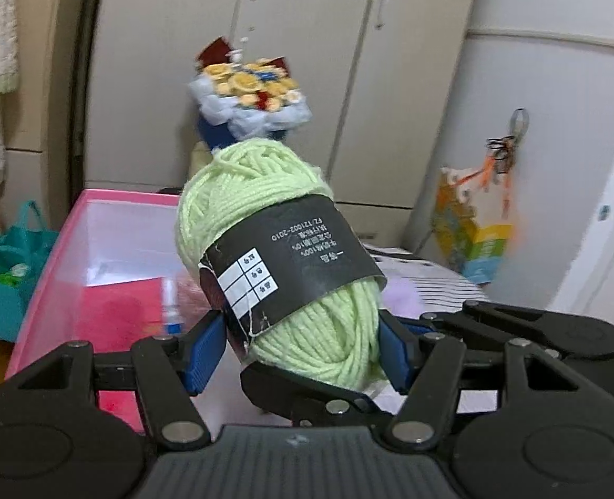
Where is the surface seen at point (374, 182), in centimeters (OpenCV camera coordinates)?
(21.3, -21.2, 121.9)

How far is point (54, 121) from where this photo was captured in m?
0.971

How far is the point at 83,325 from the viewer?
12.36 inches

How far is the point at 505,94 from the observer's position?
3.027ft

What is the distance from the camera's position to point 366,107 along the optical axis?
107.9cm

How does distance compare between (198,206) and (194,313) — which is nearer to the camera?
(198,206)

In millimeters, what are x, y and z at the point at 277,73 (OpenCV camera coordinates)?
(-63, -381, 789)

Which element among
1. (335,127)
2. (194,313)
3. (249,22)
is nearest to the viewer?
(194,313)

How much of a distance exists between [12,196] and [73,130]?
1.028 feet

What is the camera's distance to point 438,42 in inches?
40.37

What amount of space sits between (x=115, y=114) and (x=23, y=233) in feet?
1.265

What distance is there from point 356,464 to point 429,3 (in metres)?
1.229

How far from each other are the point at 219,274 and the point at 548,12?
107.3cm

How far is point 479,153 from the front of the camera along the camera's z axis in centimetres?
102.7

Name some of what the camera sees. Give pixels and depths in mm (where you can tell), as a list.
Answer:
- pink bin [102,238]: 378 mm
- black paper band [290,264]

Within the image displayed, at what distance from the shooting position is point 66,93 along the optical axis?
98.1 centimetres

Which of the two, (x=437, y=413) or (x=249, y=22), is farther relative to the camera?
(x=249, y=22)

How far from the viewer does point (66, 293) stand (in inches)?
11.15
